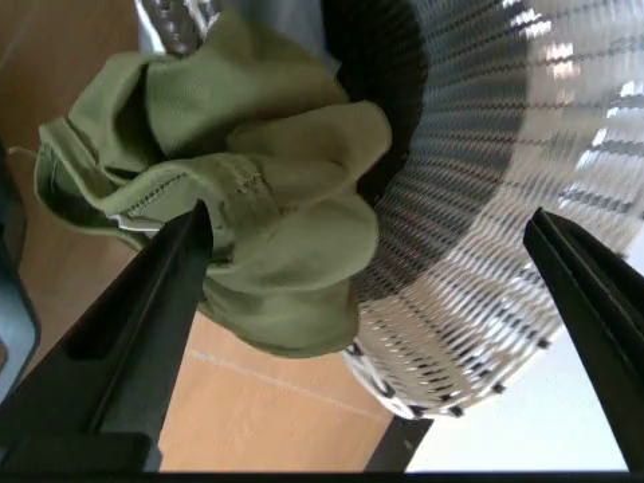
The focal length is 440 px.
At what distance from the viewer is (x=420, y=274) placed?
1.389 feet

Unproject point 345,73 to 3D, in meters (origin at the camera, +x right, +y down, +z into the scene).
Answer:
(0.037, -0.242, 0.619)

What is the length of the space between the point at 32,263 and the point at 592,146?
0.645 metres

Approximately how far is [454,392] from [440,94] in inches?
13.51

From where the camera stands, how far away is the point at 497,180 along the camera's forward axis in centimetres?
41.5

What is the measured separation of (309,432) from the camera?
820mm

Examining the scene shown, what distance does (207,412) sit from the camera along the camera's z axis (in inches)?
28.80

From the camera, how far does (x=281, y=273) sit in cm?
19.4

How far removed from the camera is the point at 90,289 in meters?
0.610

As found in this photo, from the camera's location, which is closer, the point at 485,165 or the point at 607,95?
the point at 607,95

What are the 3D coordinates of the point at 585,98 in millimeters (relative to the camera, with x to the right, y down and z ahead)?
(220, -119, 344)

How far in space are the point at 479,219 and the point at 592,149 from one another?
4.46 inches

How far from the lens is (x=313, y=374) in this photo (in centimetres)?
78.6

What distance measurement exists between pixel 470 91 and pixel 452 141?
2.16 inches

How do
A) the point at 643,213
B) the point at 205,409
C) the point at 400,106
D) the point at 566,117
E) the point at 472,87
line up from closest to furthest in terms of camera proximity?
the point at 643,213 → the point at 566,117 → the point at 472,87 → the point at 400,106 → the point at 205,409

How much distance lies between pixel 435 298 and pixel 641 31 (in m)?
0.259

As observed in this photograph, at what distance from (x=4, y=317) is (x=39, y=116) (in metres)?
0.289

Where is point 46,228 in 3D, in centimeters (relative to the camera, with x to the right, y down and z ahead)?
(-35.1, -1.6, 56.5)

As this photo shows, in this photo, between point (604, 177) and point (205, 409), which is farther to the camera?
point (205, 409)

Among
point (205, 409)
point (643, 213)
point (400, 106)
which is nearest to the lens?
point (643, 213)

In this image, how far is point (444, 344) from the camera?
0.349 metres

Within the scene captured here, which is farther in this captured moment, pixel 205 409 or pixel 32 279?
pixel 205 409

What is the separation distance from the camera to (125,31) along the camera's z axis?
55.5 centimetres
